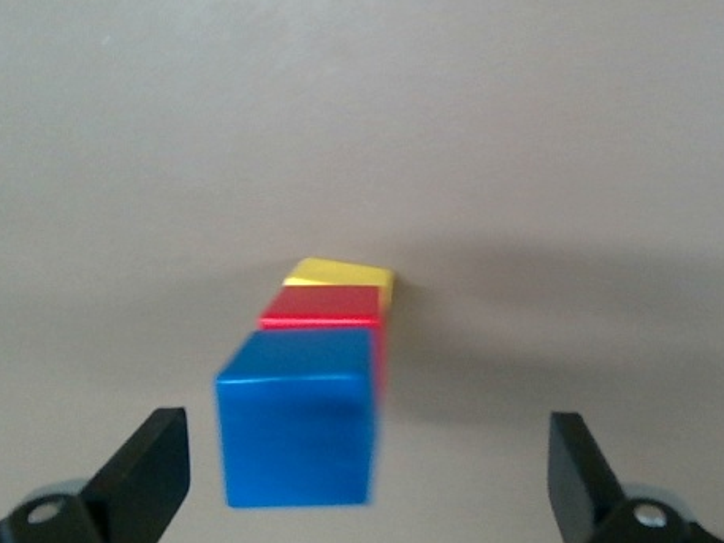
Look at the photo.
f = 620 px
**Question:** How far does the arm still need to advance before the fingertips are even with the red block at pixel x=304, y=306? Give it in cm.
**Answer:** 9.9

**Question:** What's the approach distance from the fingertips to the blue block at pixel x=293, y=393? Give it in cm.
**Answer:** 3.7

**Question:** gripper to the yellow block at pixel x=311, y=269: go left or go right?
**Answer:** left

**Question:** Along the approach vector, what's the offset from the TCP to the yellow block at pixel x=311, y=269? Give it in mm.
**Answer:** 157

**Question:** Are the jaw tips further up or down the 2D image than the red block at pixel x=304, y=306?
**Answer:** down

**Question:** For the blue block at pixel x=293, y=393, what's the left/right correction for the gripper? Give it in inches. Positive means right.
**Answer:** -1.1

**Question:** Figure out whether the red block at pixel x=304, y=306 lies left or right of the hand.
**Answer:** left

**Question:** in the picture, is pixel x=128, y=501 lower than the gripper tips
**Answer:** yes

